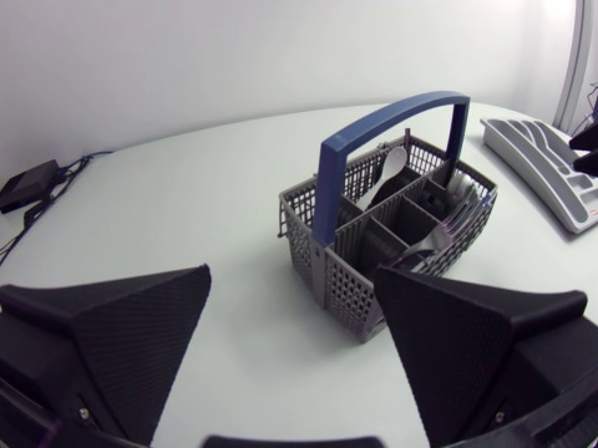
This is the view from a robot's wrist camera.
Prompt: Please tell me the depth of the spot at (226, 177) as seen from the camera.
(a) 12.5 in
(b) 52.7 in
(c) 20.2 in
(d) 32.7 in
Response: c

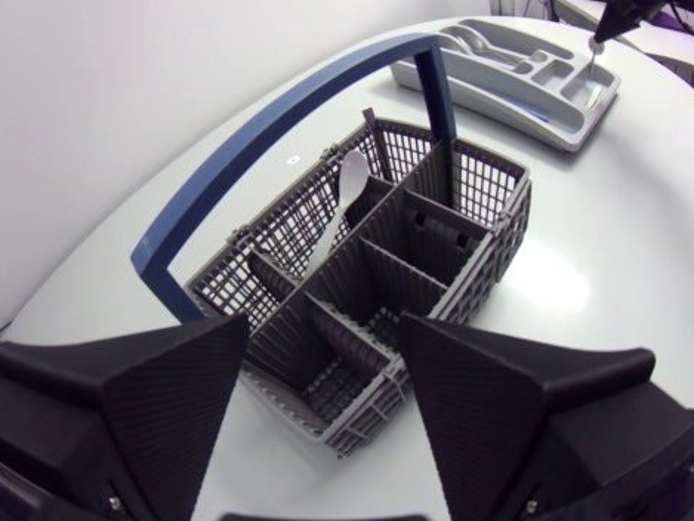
Prompt: Please tell me the depth of the spot at (274, 231) as seen from the camera.
(a) 9.8 in
(b) 5.3 in
(c) 1.6 in
(d) 2.9 in
Response: a

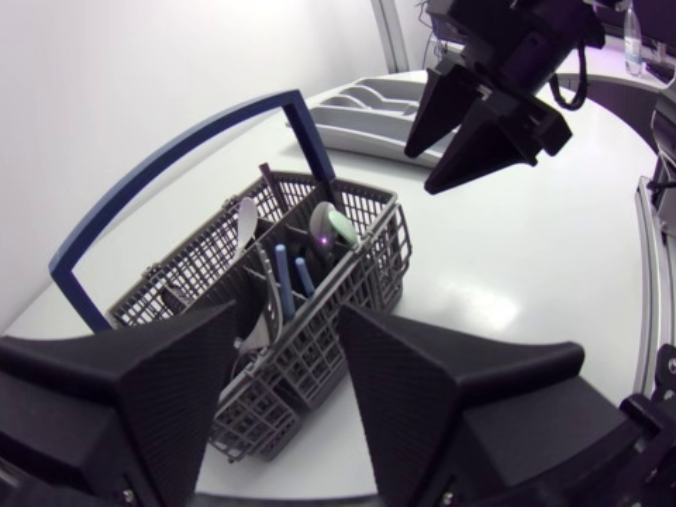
Prompt: Please tell me the depth of the spot at (69, 282) as seen from the camera.
(a) 4.8 in
(b) 2.4 in
(c) 1.2 in
Response: a

